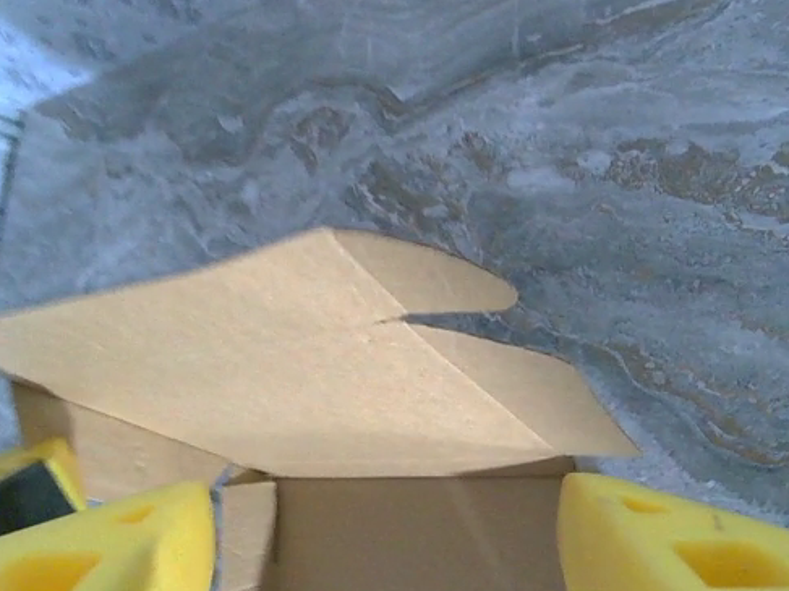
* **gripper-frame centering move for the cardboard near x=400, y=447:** right 0.01 m and down 0.12 m
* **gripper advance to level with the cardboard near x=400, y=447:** 0.16 m
